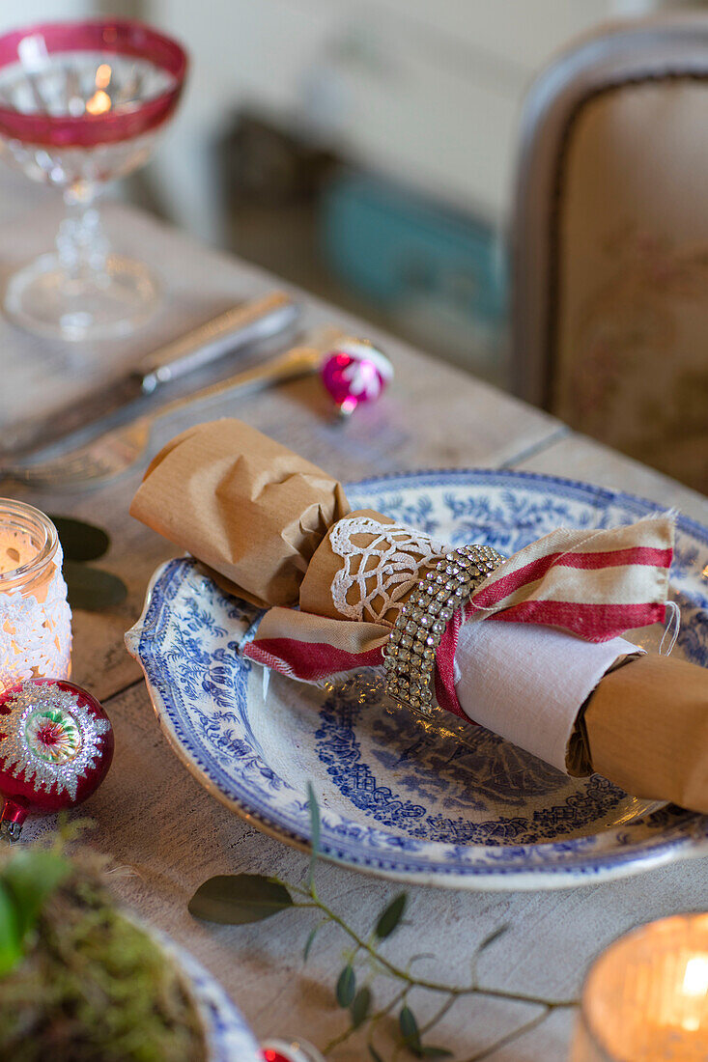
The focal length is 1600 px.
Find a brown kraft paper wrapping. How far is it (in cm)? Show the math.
Pixel: (241, 508)
Endpoints: (155, 459), (314, 550)
Size in pixels = sqrt((314 - 155)^2 + (550 - 459)^2) = 183 px
True size: about 7.0 cm
Distance from the camera = focal length * true size / size in pixels = 1600 * 7.0 / 183 = 61.2 cm
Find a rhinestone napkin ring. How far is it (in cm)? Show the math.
Pixel: (431, 623)
Endpoints: (394, 699), (471, 545)
Size in pixels = sqrt((471 - 394)^2 + (699 - 545)^2) = 172 px
True size: about 6.0 cm
Distance from the camera = focal length * true size / size in pixels = 1600 * 6.0 / 172 = 55.8 cm
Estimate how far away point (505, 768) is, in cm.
58.6
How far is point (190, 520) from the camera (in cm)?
61.1
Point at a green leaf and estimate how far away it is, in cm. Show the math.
Pixel: (313, 831)
Endpoints: (312, 783), (312, 887)
Size in pixels = 887 - 783 = 104 px
True size: about 3.3 cm
Distance from the camera = focal length * true size / size in pixels = 1600 * 3.3 / 104 = 50.8 cm
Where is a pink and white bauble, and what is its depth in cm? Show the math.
Pixel: (355, 374)
Endpoints: (335, 405), (374, 347)
Size in pixels = sqrt((374 - 335)^2 + (405 - 347)^2) = 70 px
True size: about 3.5 cm
Distance from the camera = focal length * true size / size in pixels = 1600 * 3.5 / 70 = 80.0 cm
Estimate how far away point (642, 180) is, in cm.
97.3
